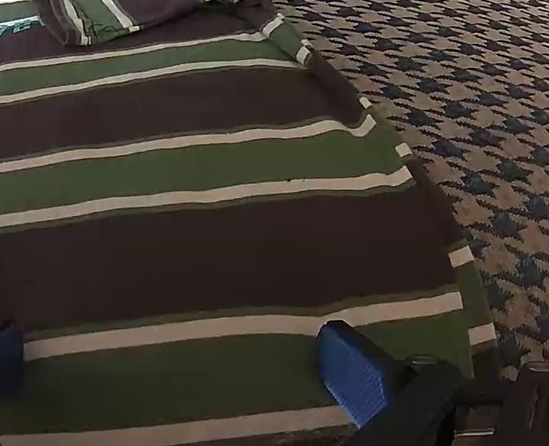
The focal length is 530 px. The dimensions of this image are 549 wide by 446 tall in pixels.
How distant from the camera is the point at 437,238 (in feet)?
0.62

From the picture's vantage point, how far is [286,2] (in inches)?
12.75

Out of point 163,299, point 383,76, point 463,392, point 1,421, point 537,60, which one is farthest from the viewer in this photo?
point 537,60

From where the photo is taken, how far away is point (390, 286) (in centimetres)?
17.7

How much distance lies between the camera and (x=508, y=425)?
0.07 metres

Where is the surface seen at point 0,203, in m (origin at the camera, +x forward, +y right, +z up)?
(0.183, -0.102, 0.007)

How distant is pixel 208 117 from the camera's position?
8.80 inches

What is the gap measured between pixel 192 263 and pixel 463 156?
13.1 cm

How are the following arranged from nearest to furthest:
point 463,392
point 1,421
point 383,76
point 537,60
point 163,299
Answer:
1. point 463,392
2. point 1,421
3. point 163,299
4. point 383,76
5. point 537,60

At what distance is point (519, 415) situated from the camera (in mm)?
77

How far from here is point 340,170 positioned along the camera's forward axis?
0.21 meters

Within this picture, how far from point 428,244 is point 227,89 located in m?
0.11

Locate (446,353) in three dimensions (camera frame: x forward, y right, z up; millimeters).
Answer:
(167, 57, -42)

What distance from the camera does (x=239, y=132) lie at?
0.22 meters

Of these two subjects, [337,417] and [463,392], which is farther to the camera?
[337,417]

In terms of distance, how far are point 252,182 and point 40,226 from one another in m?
0.08

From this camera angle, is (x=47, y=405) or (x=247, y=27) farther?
(x=247, y=27)

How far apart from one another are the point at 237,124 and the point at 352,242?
73 mm

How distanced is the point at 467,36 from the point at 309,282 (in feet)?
0.72

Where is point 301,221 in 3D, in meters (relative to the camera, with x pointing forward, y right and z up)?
(0.189, 0.010, 0.000)

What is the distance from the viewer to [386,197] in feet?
0.65

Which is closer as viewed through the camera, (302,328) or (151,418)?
(151,418)

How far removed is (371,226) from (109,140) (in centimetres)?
11.0
